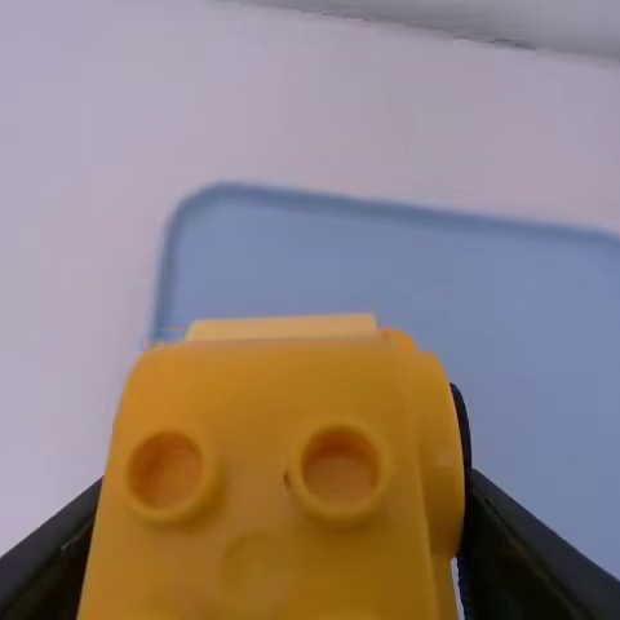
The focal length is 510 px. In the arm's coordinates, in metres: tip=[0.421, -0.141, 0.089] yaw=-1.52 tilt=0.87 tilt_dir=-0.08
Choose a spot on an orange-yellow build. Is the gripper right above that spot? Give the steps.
Orange-yellow build: at (251, 496)
Spot straight below the gripper: (293, 501)
Gap right in the picture: about -0.010 m
Gap up in the picture: about 0.000 m
Picture right, in the arm's axes = (cos(yaw), sin(yaw)) = (cos(-1.52), sin(-1.52)) = (0.051, -0.999)
Picture up, in the arm's axes = (-sin(yaw), cos(yaw)) = (0.999, 0.051)
Move = gap right * picture right + gap up * picture up = -0.010 * (0.051, -0.999) + 0.000 * (0.999, 0.051) = (-0.001, 0.010) m
Goal = tip + move = (0.421, -0.141) + (-0.001, 0.010) = (0.420, -0.131) m
Length of the move = sqrt((-0.001)^2 + 0.010^2) = 0.010 m
Lined up (within 0.02 m)? 0.010 < 0.02, so yes
